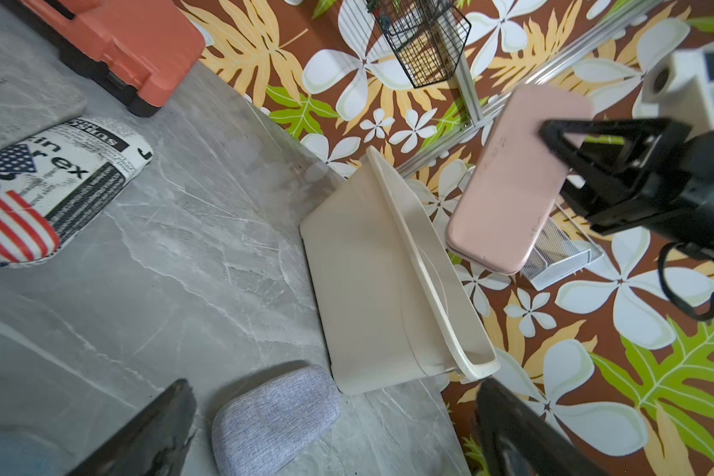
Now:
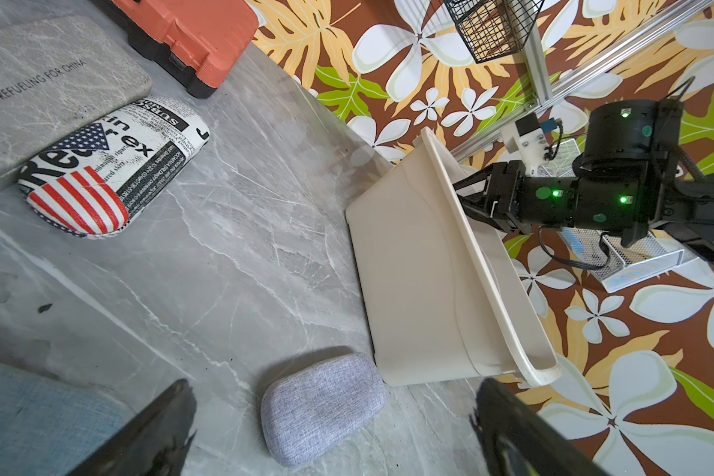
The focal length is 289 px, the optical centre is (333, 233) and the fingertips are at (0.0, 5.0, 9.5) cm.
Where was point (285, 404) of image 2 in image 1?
[237, 424]
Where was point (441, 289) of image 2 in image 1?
[389, 296]
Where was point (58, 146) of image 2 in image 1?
out of view
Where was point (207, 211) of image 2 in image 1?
[151, 232]
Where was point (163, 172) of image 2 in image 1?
[99, 194]
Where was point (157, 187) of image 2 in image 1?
[92, 210]
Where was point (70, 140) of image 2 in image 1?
out of view
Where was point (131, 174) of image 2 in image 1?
[63, 197]
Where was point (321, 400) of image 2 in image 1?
[275, 416]
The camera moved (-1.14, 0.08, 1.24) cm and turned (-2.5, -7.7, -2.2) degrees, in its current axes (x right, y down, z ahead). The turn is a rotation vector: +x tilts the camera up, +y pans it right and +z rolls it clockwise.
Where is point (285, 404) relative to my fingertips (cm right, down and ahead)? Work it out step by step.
In image 1: (237, 424)
Lens distortion: small
Without the rotation = (237, 424) rotated by (2.5, 7.7, 2.2) degrees = (274, 397)
Parallax in x = 274 - 285 = -11 px
Pixels from centre = 274 - 333 = -59 px
Depth = (focal length * move right - pixels from centre * move ahead) / parallax = (289 * (-1.14) - (-59) * 1.24) / (-11) = (-329.46 - (-73.16)) / (-11) = -256.3 / (-11) = 23.3 cm
Right of the camera ~ -3.9 cm
Down from the camera ~ 12.9 cm
Offset = (right, down, depth) - fingertips = (-3.9, 12.9, 23.3) - (0.0, 5.0, 9.5) = (-3.9, 7.9, 13.8) cm
Between the fingers? no
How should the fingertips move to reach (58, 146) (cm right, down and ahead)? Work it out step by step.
In image 1: out of view, so can't triangulate
Depth ~ 18.6 cm
Right of the camera ~ -17.8 cm
Down from the camera ~ -5.3 cm
Offset = (right, down, depth) - fingertips = (-17.8, -5.3, 18.6) - (0.0, 5.0, 9.5) = (-17.8, -10.3, 9.1) cm
Between the fingers? no
